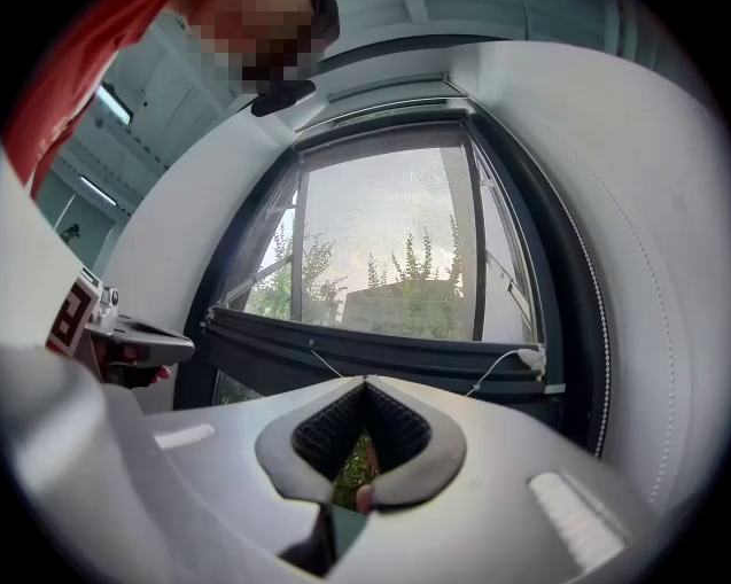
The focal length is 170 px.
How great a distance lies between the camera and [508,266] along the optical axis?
0.33 metres

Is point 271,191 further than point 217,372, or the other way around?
point 271,191

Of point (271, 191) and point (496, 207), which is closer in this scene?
point (496, 207)

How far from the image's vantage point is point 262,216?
0.51 m

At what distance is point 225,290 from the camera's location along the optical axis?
401 mm

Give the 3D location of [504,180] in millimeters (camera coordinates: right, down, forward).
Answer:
(274, -218, 260)

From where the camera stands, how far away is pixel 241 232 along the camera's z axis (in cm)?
44.4

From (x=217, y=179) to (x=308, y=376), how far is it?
0.58 meters

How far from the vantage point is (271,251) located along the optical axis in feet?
1.95

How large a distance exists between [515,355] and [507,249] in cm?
28.8

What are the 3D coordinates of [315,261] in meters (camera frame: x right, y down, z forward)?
(-0.197, -0.121, 0.666)

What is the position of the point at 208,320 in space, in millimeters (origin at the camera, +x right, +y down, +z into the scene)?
(-392, 73, 347)

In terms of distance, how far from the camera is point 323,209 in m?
0.66

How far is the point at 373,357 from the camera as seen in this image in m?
0.21

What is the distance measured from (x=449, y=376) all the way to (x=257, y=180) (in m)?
0.75

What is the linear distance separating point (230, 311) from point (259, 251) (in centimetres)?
28.6

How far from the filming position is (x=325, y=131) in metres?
0.54

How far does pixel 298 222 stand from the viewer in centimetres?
67.4

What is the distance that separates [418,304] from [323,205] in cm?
53.0

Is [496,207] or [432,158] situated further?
[432,158]

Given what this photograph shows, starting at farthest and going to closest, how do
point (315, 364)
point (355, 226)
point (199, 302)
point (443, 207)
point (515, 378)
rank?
1. point (355, 226)
2. point (443, 207)
3. point (199, 302)
4. point (315, 364)
5. point (515, 378)

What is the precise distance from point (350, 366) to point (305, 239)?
0.60 m

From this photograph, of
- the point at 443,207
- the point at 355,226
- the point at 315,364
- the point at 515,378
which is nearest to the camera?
the point at 515,378
